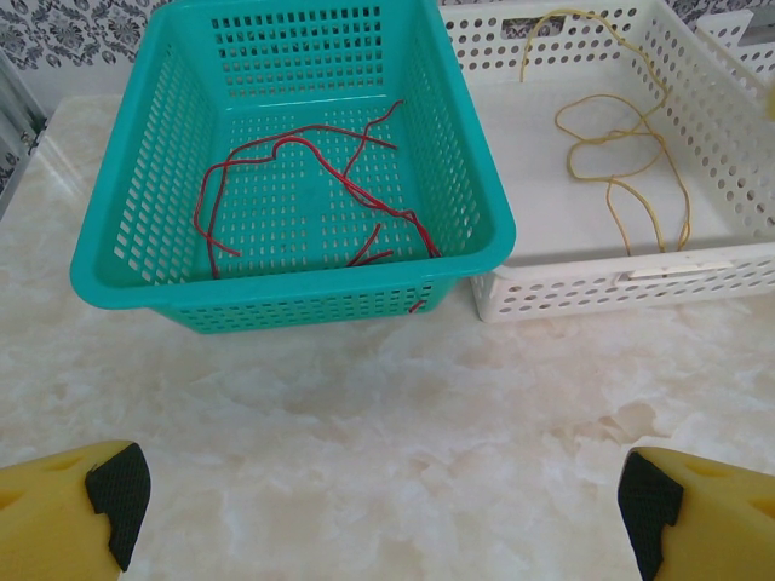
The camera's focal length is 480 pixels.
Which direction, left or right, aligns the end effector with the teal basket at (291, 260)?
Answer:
Left.
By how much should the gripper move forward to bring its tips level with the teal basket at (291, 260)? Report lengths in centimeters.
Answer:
30.3 cm.
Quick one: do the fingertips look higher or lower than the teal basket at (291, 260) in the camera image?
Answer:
Lower.
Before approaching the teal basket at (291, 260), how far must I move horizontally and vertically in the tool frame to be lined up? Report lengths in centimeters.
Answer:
Left: 7.7 cm, down: 7.9 cm.
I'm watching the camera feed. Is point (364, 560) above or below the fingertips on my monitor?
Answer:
Below.
